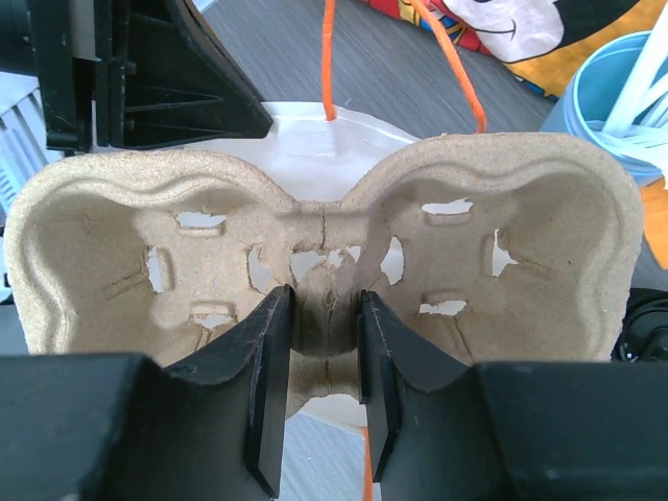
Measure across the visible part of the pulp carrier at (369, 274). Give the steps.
Physical size ≈ 20.8 cm
Endpoints: (18, 294), (636, 260)
Size in the image = sqrt((636 - 18)^2 + (294 - 260)^2) = 619 px
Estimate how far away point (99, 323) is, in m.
0.154
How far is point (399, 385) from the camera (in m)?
0.061
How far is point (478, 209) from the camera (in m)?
0.168
